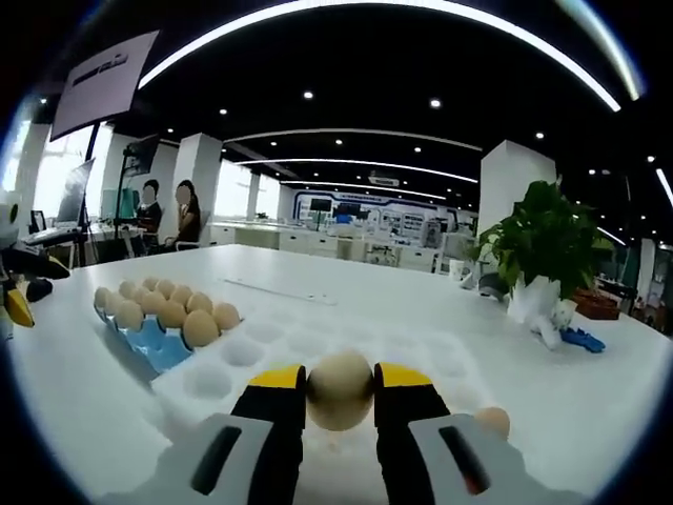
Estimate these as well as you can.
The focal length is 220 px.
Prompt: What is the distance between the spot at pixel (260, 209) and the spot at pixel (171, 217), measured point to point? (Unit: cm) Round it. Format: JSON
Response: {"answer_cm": 256}

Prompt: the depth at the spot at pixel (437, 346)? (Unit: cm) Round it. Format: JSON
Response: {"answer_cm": 28}

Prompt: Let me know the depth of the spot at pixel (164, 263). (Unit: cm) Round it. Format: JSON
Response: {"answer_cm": 51}

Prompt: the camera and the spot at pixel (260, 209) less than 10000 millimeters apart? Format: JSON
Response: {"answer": true}

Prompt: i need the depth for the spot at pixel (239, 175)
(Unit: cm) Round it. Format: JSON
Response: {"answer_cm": 538}

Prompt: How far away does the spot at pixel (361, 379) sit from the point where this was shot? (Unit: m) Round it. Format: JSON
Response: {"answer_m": 0.10}

